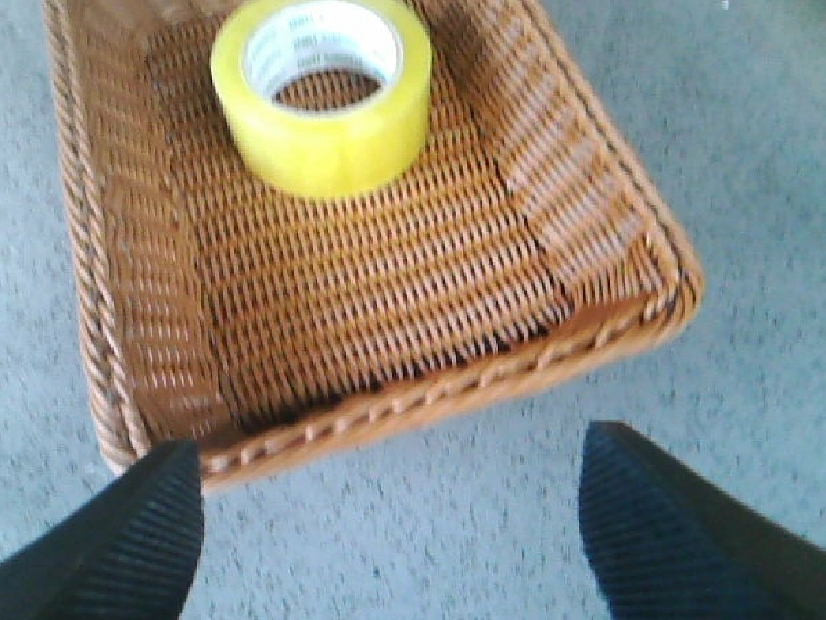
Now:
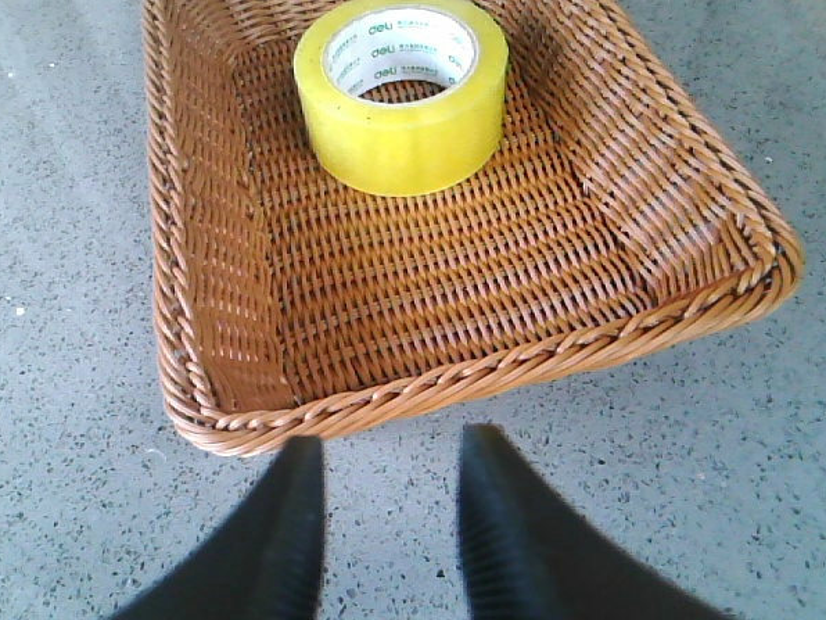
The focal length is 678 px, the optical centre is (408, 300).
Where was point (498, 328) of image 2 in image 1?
[426, 336]
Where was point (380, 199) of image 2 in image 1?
[308, 201]
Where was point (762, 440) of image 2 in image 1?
[665, 435]
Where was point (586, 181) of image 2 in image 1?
[510, 181]
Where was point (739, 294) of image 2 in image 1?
[645, 321]
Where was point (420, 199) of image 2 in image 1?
[349, 200]
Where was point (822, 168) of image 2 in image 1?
[729, 163]
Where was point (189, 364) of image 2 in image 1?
[121, 405]
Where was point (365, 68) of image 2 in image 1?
[286, 59]
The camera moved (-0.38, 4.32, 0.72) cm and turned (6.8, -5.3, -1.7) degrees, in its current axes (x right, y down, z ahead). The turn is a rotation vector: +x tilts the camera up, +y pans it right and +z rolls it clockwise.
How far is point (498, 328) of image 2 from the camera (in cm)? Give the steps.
Same point in image 1: (426, 336)
Lens distortion: small
Without the rotation = (426, 336) rotated by (-6.8, 5.3, 1.7) degrees = (488, 420)
Shift in y = 420 - 328 = 92 px
Pixels from centre = 420 - 300 = 120 px
Depth = (focal length * move down - pixels from centre * move ahead) / shift = (678 * 4.32 - 120 * 0.72) / 92 = (2928.96 - 86.4) / 92 = 2842.56 / 92 = 30.9 cm
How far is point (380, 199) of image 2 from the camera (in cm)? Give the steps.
Same point in image 1: (308, 201)
Lens distortion: small
Without the rotation = (308, 201) rotated by (-6.8, 5.3, 1.7) degrees = (374, 281)
Shift in y = 281 - 199 = 82 px
Pixels from centre = 281 - 300 = -19 px
Depth = (focal length * move down - pixels from centre * move ahead) / shift = (678 * 4.32 - (-19) * 0.72) / 82 = (2928.96 - (-13.68)) / 82 = 2942.64 / 82 = 35.9 cm
